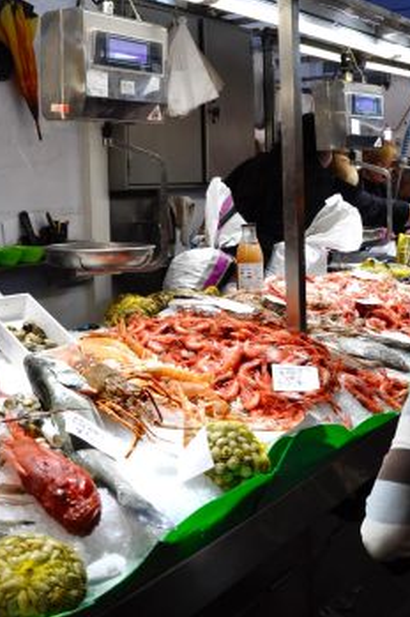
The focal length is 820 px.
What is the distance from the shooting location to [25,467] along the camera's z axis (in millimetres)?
1739

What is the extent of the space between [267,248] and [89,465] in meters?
3.64

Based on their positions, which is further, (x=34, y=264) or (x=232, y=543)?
(x=34, y=264)

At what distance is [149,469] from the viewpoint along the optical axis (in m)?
1.99

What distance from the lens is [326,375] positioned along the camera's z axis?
8.65ft

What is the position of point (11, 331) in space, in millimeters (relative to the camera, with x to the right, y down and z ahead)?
(-617, 72, 2616)

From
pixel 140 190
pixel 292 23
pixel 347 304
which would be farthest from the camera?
pixel 140 190

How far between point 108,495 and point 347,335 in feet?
5.62

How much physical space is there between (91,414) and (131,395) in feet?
0.70

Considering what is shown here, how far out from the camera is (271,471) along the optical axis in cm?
197

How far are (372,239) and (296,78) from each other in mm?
3357

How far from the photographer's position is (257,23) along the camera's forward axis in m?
8.29

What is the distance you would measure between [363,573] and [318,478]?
124 cm

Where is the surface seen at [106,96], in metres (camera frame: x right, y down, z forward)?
(-0.39, -0.84, 3.19)

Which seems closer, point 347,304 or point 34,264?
point 347,304

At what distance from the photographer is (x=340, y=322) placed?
3578mm

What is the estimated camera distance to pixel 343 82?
4854 mm

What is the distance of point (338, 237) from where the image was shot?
197 inches

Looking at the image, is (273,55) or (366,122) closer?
(366,122)

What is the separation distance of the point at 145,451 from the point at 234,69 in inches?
256

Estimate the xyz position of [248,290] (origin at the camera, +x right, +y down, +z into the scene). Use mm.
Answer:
(199, -83, 3803)

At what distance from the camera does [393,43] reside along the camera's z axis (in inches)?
178

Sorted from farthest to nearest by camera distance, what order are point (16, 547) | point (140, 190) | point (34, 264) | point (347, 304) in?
point (140, 190), point (34, 264), point (347, 304), point (16, 547)
